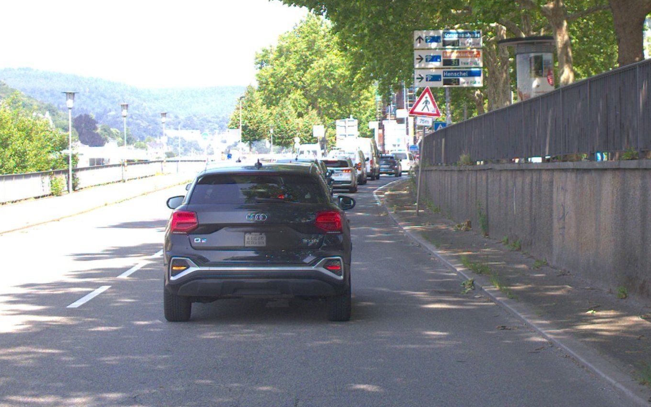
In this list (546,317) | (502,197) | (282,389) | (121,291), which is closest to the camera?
(282,389)

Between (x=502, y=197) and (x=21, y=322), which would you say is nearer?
(x=21, y=322)

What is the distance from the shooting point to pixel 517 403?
1038 cm

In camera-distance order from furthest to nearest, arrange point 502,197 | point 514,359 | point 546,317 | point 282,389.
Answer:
point 502,197 → point 546,317 → point 514,359 → point 282,389

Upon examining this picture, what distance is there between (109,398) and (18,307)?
7.00m

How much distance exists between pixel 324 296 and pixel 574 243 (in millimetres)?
7372

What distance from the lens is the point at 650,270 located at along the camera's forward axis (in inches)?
642

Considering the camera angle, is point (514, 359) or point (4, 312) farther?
point (4, 312)

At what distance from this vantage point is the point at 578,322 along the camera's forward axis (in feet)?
48.6

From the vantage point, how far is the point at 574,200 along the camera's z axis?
844 inches

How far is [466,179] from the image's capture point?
3777 centimetres

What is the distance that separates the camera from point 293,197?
1495 cm

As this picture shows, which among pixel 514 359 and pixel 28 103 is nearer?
pixel 514 359

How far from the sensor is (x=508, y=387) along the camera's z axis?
1107cm

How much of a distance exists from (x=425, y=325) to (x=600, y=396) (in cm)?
452

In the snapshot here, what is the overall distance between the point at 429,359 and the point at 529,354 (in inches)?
33.6

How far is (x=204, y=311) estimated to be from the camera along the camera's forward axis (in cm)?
1570

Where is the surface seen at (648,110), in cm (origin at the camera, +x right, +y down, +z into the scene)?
(341, -98, 1737)

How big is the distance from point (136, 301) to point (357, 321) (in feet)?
11.8

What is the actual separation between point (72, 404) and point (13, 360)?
7.88ft

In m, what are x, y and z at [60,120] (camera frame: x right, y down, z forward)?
(-11.45, -3.57, 70.85)

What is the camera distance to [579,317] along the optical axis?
603 inches

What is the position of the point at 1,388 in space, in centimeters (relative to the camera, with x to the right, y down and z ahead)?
(-219, 124, 1113)
